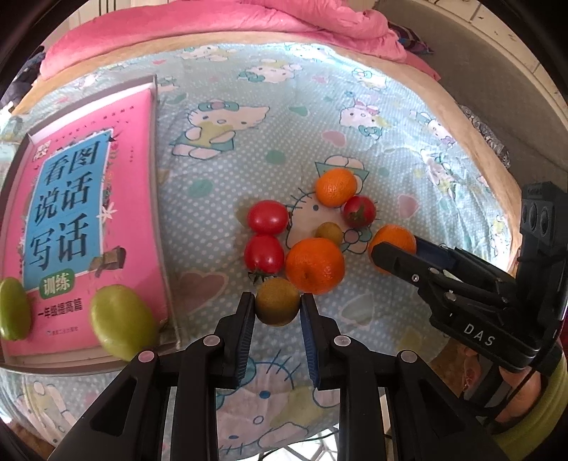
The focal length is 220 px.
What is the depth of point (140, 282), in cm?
12.8
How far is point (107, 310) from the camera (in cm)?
8.4
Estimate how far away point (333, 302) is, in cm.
16.0
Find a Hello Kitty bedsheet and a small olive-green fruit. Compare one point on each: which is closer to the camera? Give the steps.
Hello Kitty bedsheet: pixel (248, 142), depth: about 20.3 cm
Small olive-green fruit: pixel (278, 301), depth: about 11.1 cm
Depths: 11.1 < 20.3
Answer: small olive-green fruit
